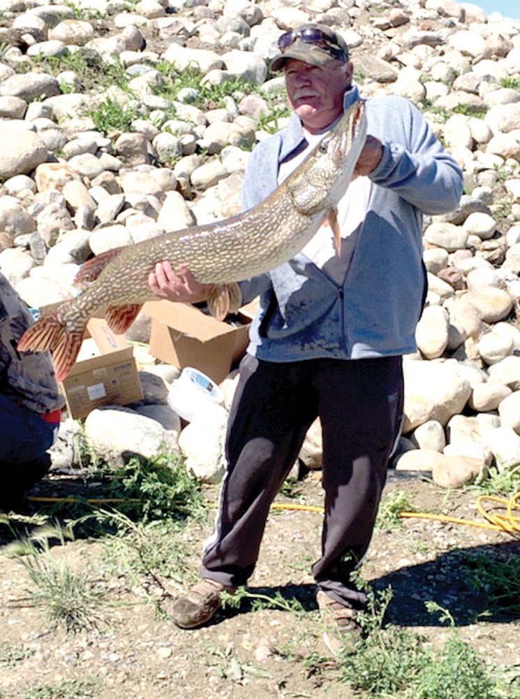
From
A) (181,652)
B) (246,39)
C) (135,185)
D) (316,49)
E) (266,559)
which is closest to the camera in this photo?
(316,49)

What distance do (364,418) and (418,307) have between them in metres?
0.49

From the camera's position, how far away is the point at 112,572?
4.85m

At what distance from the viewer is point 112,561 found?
4.93 metres

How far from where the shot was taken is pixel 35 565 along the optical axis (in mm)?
4809

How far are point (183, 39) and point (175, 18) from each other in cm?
60

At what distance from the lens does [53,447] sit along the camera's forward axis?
6.03 m

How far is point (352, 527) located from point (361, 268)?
1.09 m

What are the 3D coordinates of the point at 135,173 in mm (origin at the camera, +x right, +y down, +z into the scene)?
(-1255, -1771, 9867)

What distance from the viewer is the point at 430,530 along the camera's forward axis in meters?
5.46

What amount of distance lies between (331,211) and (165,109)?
8143 millimetres

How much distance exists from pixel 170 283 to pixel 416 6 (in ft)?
43.0

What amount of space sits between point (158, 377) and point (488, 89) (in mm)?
7720

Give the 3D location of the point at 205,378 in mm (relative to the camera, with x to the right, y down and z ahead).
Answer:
(-367, 195, 6617)

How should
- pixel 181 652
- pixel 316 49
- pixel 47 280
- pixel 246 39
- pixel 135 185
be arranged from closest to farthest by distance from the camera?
pixel 316 49 < pixel 181 652 < pixel 47 280 < pixel 135 185 < pixel 246 39

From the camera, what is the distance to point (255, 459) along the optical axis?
4125 mm

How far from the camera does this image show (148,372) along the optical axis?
6.93m

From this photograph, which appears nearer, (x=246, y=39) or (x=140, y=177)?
(x=140, y=177)

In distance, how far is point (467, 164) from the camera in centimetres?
1092

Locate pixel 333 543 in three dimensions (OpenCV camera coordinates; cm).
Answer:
(31, 82, 414)

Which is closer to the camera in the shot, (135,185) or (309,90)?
(309,90)

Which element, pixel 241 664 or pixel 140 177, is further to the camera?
pixel 140 177

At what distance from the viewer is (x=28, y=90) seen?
1084cm
